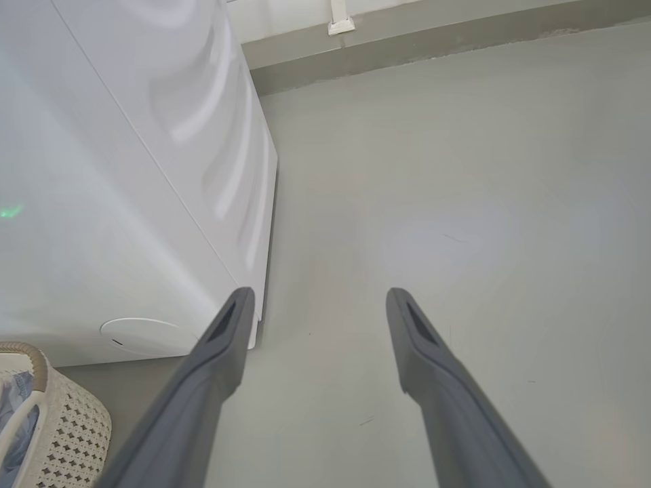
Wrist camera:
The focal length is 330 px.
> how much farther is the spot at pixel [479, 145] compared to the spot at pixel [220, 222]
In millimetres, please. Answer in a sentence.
Compared with the spot at pixel [220, 222], the spot at pixel [479, 145] is farther from the lens by 245 millimeters.
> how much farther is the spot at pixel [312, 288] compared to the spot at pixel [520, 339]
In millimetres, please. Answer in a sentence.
Compared with the spot at pixel [520, 339], the spot at pixel [312, 288] is farther from the lens by 96 millimeters.
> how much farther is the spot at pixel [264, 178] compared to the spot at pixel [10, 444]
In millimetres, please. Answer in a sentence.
Compared with the spot at pixel [10, 444], the spot at pixel [264, 178] is farther from the lens by 289 millimeters.
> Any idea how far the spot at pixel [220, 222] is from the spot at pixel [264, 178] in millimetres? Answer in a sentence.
The spot at pixel [264, 178] lies at a distance from the spot at pixel [220, 222] of about 216 millimeters.
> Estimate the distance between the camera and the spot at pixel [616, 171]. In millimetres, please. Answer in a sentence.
Measured from the camera, the spot at pixel [616, 171] is 491 millimeters away.
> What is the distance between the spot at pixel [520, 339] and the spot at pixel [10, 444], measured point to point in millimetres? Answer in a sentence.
Measured point to point, the spot at pixel [520, 339] and the spot at pixel [10, 444] are 491 millimeters apart.
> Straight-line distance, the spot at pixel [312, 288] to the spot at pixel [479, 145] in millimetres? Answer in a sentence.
The distance from the spot at pixel [312, 288] to the spot at pixel [479, 145] is 389 millimeters.
